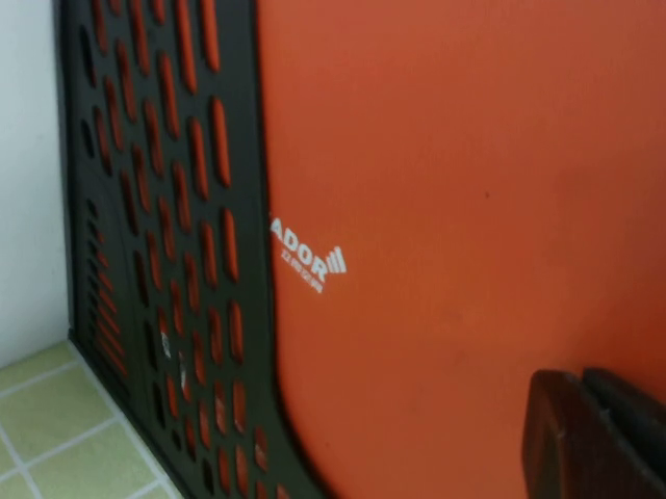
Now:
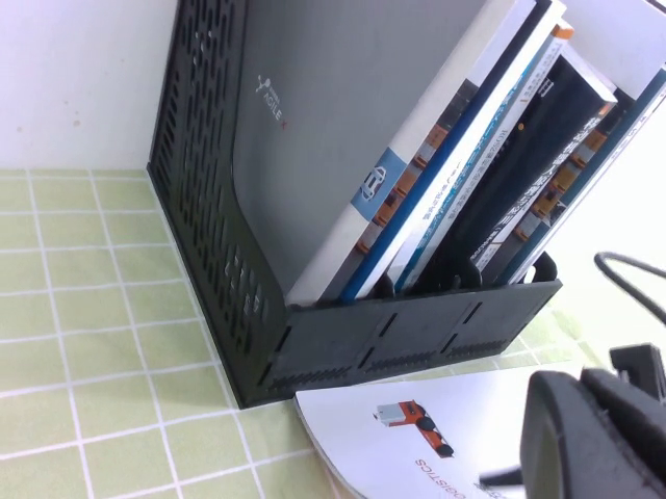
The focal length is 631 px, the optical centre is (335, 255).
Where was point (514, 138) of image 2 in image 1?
out of view
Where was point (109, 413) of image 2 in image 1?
out of view
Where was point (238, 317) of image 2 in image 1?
out of view
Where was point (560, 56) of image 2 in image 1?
out of view
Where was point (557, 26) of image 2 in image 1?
out of view
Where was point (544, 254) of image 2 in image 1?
out of view
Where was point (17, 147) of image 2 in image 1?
out of view
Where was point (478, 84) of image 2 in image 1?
out of view
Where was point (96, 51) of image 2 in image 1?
out of view
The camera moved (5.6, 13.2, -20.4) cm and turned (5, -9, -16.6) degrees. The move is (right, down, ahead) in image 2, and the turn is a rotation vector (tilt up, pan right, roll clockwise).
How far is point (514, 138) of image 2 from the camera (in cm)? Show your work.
Match in image 1: out of view, so can't triangulate
Estimated depth ≈ 42.5 cm
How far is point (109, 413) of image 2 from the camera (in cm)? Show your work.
Match in image 1: out of view, so can't triangulate
Estimated depth ≈ 41.2 cm
